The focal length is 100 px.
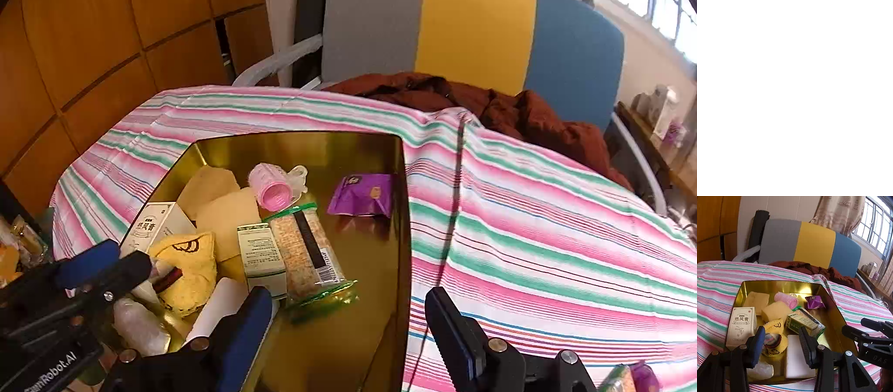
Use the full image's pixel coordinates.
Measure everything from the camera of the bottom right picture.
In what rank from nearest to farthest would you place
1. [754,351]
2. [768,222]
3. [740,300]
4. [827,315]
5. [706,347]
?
[754,351]
[706,347]
[740,300]
[827,315]
[768,222]

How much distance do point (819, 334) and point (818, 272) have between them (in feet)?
2.455

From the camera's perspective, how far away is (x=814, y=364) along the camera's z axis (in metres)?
0.061

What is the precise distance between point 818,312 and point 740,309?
0.232m

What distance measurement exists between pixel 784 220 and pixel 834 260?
0.682 m

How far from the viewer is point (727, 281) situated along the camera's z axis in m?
0.336

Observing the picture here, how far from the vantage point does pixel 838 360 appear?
0.063m

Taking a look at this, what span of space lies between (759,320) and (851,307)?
0.391m

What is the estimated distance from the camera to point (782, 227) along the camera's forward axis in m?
0.837

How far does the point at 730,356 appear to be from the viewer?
5.4 cm

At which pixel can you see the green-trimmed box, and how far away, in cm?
[800,323], 20.1 cm

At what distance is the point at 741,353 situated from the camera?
0.057 m

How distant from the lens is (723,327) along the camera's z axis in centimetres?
18.7

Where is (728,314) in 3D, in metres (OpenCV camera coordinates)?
(-0.187, 0.056, 0.220)

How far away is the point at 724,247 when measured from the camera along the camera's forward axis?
2.742ft

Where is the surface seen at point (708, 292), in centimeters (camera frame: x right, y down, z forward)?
(-32.5, -1.5, 26.0)

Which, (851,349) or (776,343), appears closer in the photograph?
(776,343)

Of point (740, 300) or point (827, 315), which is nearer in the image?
point (740, 300)
